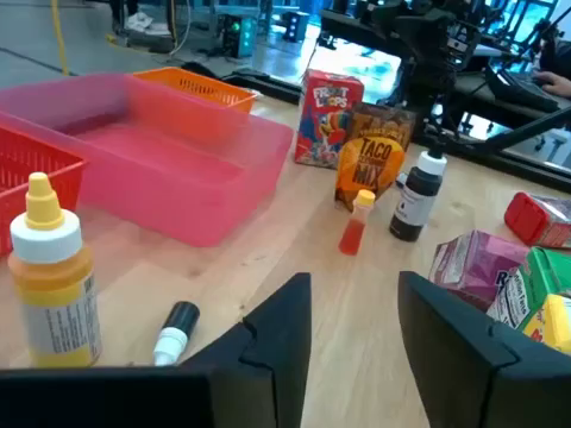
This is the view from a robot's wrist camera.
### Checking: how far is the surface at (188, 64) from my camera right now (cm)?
Depth: 72 centimeters.

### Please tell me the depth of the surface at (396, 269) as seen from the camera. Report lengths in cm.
Around 36 centimeters.

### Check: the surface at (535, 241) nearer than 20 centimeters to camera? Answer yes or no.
no

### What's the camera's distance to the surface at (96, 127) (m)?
Close to 0.50 meters.

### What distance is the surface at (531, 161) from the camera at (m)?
That's 0.69 meters.

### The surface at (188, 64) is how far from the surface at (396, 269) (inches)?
About 22 inches apart.

